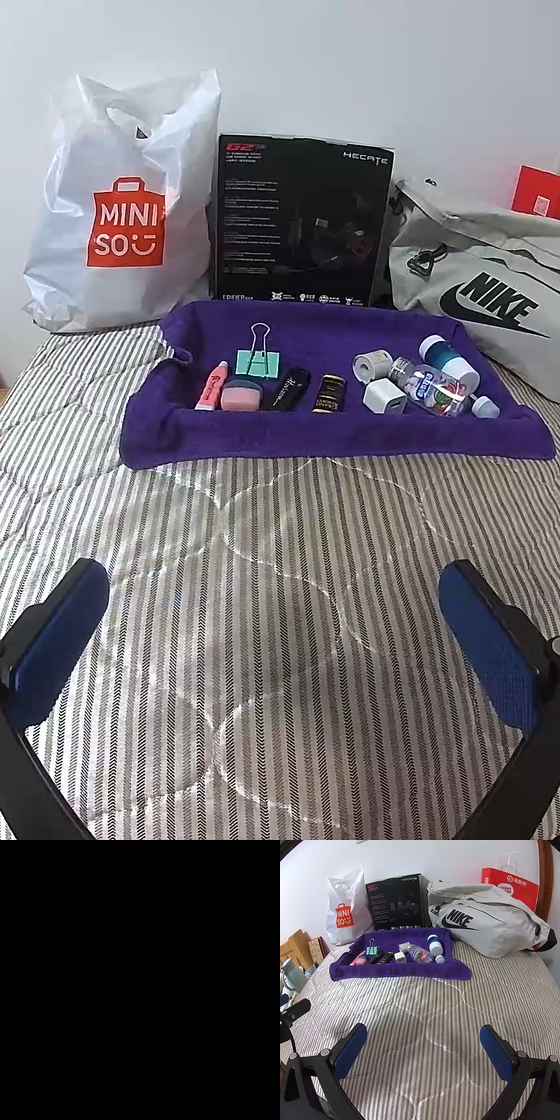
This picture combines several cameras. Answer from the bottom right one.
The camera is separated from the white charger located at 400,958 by 35 centimeters.
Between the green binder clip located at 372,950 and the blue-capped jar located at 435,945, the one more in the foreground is the blue-capped jar.
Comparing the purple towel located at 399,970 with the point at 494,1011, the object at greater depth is the purple towel located at 399,970.
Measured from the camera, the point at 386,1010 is 27 centimeters away.
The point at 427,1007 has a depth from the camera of 26 centimeters.
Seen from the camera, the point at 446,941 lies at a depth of 38 centimeters.
